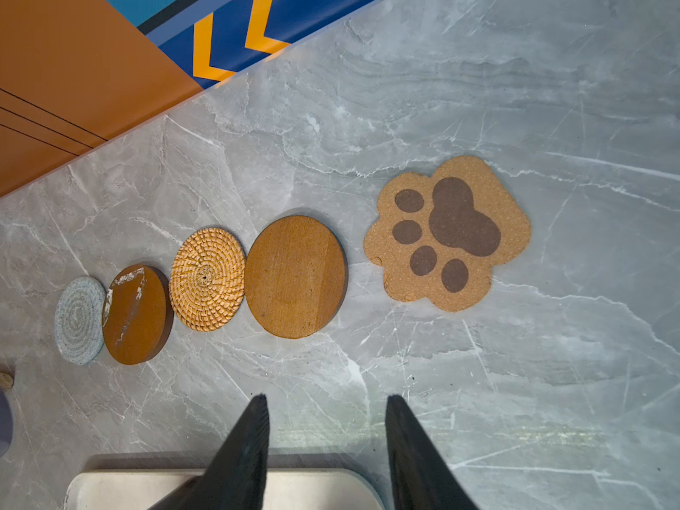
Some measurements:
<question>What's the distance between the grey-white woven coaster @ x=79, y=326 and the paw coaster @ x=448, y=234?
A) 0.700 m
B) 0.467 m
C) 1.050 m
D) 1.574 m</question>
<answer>B)</answer>
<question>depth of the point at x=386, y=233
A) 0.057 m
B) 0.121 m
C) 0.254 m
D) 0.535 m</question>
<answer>C)</answer>
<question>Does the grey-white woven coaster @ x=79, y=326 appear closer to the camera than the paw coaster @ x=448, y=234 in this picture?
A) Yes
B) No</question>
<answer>B)</answer>
